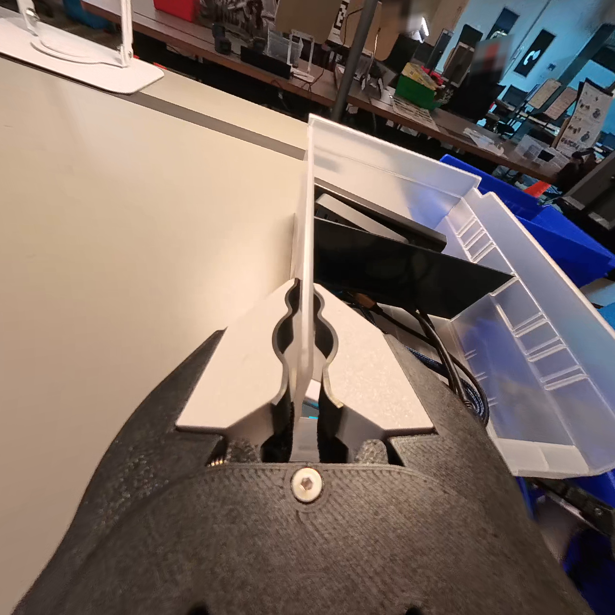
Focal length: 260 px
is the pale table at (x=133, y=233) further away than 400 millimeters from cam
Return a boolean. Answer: false
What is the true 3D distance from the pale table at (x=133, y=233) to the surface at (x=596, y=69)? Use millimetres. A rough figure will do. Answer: 8217
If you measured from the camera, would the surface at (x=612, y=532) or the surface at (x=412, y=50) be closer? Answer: surface at (x=612, y=532)
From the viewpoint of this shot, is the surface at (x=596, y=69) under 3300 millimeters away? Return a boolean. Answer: false
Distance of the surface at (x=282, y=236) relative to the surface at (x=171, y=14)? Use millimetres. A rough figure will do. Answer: 2071
